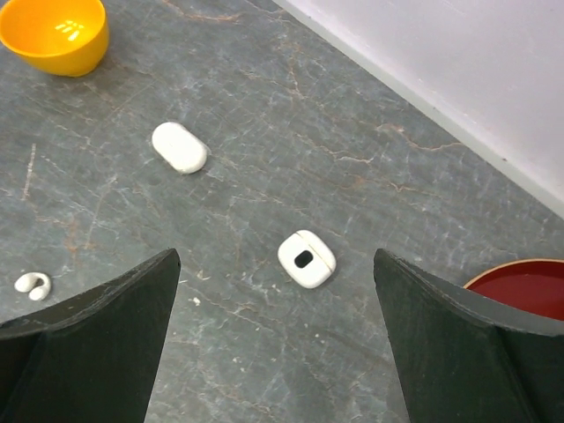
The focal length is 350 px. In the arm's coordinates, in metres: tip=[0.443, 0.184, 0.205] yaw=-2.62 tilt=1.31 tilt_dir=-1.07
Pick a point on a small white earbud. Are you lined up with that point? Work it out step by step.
Small white earbud: pixel (33, 282)
Going straight down, the gripper lands at: (256, 321)
Gap right in the picture ≈ -0.206 m
Gap up in the picture ≈ 0.032 m
Picture right, in the arm's axes = (cos(yaw), sin(yaw)) = (cos(-2.62), sin(-2.62)) = (-0.867, -0.498)
Picture up, in the arm's axes = (-sin(yaw), cos(yaw)) = (0.498, -0.867)
Move = gap right × picture right + gap up × picture up = -0.206 × (-0.867, -0.498) + 0.032 × (0.498, -0.867) = (0.195, 0.075) m
Goal = tip + move = (0.443, 0.184) + (0.195, 0.075) = (0.638, 0.259) m
Length of the move = √(0.195² + 0.075²) = 0.209 m
Lined up (within 0.02 m)? 0.209 ≥ 0.02, so no
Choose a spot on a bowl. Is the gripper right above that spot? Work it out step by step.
Bowl: pixel (59, 35)
Going straight down, the gripper lands at: (256, 321)
Gap right in the picture ≈ -0.247 m
Gap up in the picture ≈ 0.323 m
Picture right, in the arm's axes = (cos(yaw), sin(yaw)) = (cos(-2.62), sin(-2.62)) = (-0.867, -0.498)
Picture up, in the arm's axes = (-sin(yaw), cos(yaw)) = (0.498, -0.867)
Move = gap right × picture right + gap up × picture up = -0.247 × (-0.867, -0.498) + 0.323 × (0.498, -0.867) = (0.375, -0.157) m
Goal = tip + move = (0.443, 0.184) + (0.375, -0.157) = (0.818, 0.027) m
Length of the move = √(0.375² + (-0.157)²) = 0.407 m
Lined up (within 0.02 m)? 0.407 ≥ 0.02, so no
